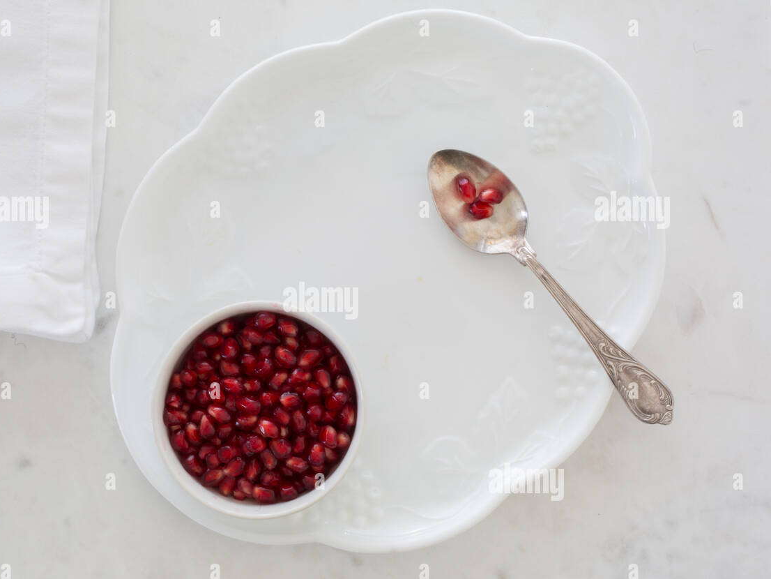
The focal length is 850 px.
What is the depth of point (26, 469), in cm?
36.7
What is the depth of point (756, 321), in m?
0.367
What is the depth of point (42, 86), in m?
0.347
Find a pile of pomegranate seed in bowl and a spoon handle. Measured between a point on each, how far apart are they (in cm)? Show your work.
Pile of pomegranate seed in bowl: pixel (258, 411), depth ≈ 32.0 cm
Spoon handle: pixel (611, 354), depth ≈ 33.4 cm
Offset in the image plane ≈ 13.8 cm
Depth offset = 33.4 - 32.0 = 1.4 cm
Total distance = √(offset in the image plane² + depth offset²) = √(13.8² + 1.4²) = 13.9 cm
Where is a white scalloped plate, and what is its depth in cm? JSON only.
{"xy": [401, 260], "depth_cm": 34.8}
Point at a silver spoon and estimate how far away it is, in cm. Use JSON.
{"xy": [514, 245], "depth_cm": 34.1}
